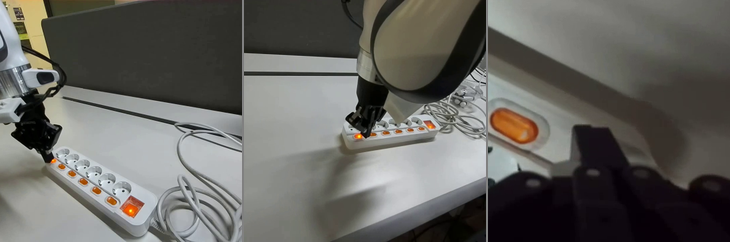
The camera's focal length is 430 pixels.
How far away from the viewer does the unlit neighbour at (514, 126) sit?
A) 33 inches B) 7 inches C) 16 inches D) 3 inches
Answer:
B
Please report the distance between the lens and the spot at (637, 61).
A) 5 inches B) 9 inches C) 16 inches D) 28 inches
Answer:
B
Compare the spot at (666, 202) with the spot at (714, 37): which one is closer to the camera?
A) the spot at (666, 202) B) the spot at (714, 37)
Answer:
A
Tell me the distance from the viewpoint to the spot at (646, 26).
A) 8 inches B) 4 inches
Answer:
A
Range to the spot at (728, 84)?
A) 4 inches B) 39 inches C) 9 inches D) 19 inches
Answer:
C
